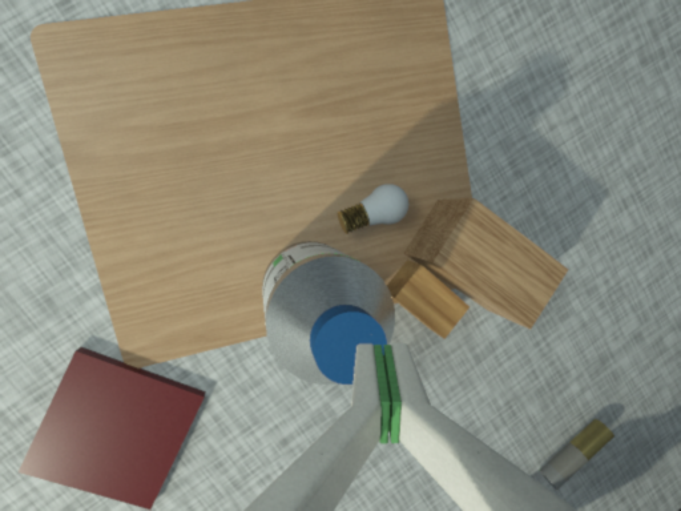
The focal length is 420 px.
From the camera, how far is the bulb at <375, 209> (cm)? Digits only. 27.6
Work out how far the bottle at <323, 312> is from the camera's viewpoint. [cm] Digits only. 18.0
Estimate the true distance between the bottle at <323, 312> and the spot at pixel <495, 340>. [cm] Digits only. 20.5
